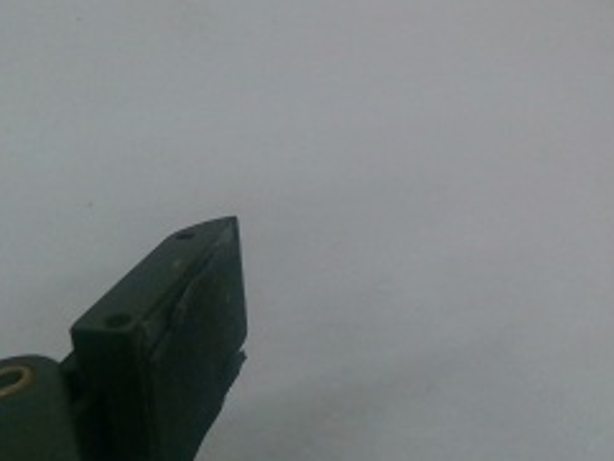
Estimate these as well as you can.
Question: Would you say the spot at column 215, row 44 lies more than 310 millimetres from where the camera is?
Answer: no

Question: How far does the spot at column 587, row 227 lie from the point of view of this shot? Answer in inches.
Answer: roughly 6.8 inches

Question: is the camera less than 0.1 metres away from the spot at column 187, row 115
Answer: no

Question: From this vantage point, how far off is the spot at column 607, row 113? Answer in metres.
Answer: roughly 0.216 metres

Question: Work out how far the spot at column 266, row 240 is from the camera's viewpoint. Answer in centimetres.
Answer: roughly 15.9 centimetres

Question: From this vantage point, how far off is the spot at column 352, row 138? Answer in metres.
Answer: roughly 0.190 metres

